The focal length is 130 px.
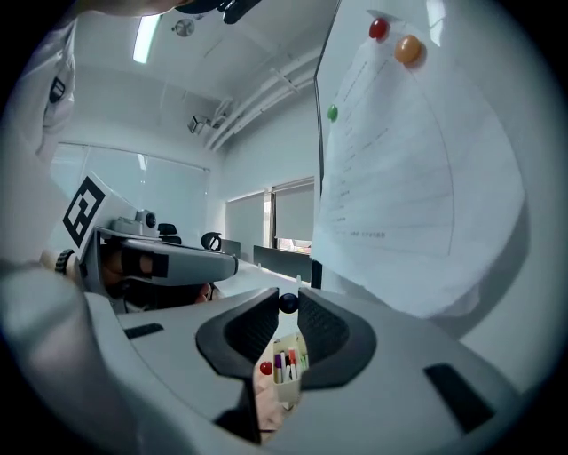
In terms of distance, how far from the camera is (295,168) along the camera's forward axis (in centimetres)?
144.4

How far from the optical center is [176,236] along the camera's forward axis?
1.844 metres

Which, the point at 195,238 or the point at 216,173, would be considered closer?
the point at 195,238

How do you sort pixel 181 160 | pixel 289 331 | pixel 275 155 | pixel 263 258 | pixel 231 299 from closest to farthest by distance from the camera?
1. pixel 231 299
2. pixel 289 331
3. pixel 263 258
4. pixel 275 155
5. pixel 181 160

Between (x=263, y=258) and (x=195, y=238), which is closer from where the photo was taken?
(x=263, y=258)

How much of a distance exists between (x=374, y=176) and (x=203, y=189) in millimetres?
2827

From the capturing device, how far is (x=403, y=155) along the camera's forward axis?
77 mm

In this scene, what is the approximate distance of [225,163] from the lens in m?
2.496

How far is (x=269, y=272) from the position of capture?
4.450 ft

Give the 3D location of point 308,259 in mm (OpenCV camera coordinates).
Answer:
(175, 305, 1089)

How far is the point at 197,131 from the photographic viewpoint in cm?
202.1

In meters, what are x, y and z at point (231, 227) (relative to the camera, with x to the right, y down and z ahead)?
(-1.050, 0.084, 2.392)

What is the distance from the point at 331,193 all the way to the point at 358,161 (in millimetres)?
61

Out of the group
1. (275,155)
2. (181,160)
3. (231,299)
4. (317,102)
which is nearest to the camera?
(231,299)

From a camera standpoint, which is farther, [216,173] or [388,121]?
[216,173]

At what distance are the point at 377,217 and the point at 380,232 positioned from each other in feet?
0.044

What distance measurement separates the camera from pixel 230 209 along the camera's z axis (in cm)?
243.5

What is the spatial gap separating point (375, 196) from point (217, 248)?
117.2 cm

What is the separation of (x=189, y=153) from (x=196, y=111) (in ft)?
3.054

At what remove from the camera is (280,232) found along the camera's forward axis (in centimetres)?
166.8

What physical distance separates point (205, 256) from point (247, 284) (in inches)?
40.87

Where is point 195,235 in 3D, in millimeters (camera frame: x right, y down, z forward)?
(-1693, 215, 2191)

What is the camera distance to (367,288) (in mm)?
89
